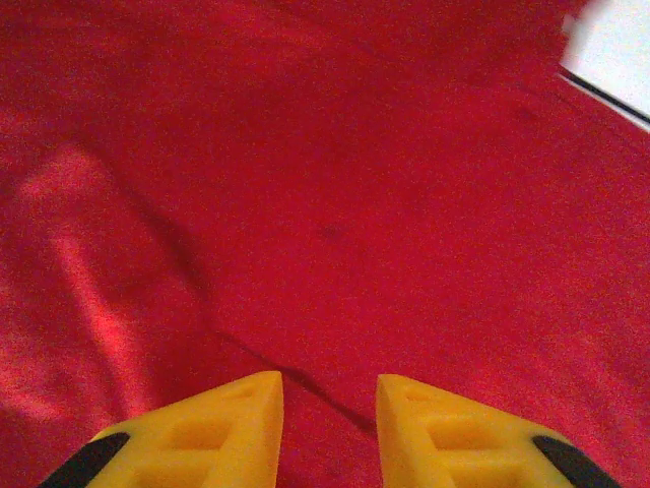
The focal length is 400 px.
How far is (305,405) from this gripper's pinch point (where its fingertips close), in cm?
8.8

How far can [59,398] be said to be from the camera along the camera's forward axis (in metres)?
0.16

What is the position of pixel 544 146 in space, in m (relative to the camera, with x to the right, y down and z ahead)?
(0.106, -0.047, 0.190)

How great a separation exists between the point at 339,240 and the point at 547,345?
0.380 feet

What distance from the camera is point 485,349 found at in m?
0.19

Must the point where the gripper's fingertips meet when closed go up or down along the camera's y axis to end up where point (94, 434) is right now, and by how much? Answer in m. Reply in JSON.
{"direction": "down", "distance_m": 0.042}

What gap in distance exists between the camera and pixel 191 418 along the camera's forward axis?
7.1 centimetres

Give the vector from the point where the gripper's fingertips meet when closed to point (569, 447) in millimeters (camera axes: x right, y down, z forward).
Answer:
(37, -3, -32)

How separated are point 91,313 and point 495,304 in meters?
0.18

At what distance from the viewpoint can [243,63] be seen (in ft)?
0.55

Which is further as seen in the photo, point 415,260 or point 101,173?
point 415,260

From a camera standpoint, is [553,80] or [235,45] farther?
[553,80]

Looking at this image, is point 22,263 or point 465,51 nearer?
point 22,263

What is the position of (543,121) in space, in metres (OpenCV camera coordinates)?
(0.105, -0.059, 0.190)

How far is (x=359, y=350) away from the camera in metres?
0.18

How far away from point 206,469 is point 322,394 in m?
0.12

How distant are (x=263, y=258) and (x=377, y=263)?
0.05m

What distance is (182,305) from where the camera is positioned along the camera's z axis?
16.6cm

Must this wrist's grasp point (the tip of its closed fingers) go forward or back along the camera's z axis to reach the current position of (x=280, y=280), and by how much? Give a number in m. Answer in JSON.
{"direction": "forward", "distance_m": 0.079}

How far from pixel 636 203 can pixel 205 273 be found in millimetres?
211

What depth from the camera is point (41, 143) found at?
0.15 meters

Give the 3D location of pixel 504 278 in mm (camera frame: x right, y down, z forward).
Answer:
(86, 15, 189)

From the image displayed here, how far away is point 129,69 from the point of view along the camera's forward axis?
159mm

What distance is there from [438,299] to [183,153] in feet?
0.42

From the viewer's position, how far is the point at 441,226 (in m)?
0.18
